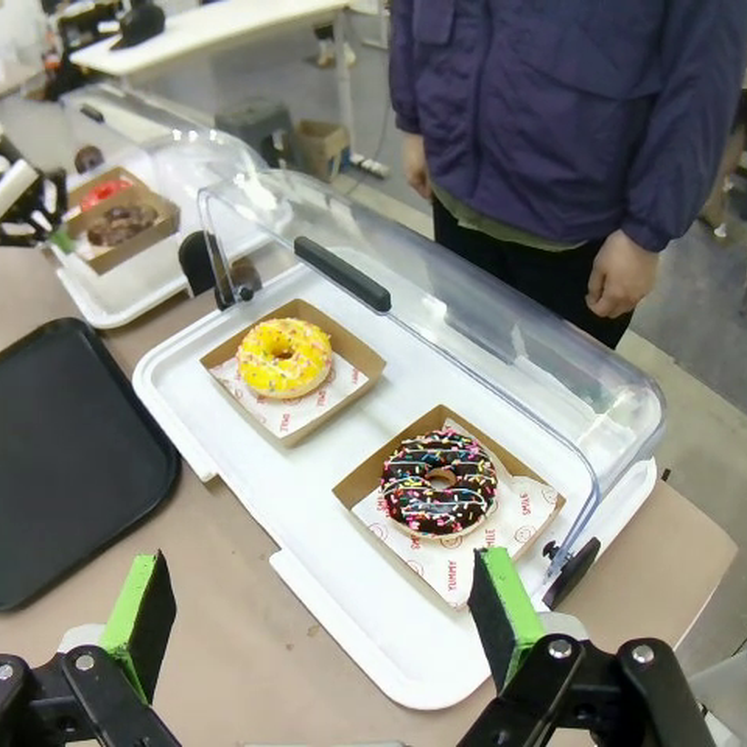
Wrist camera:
The camera is separated from the black tray at x=50, y=459 by 527 mm.
The straight-line distance between the yellow donut at x=285, y=354 and the black tray at x=50, y=459 is 274 mm.
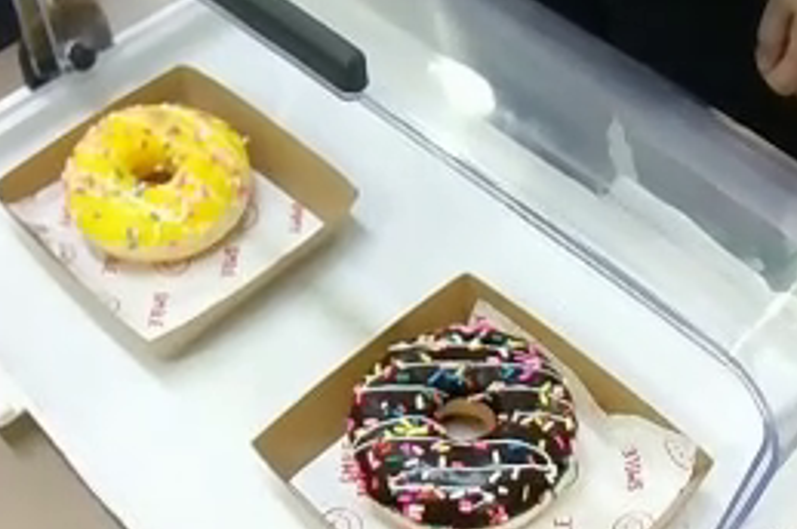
The camera is separated from the shallow brown cardboard holder at x=281, y=158 by 560 mm.
The straight-line distance between the donut at x=472, y=373 and the shallow brown cardboard holder at x=281, y=158 is 166 mm.
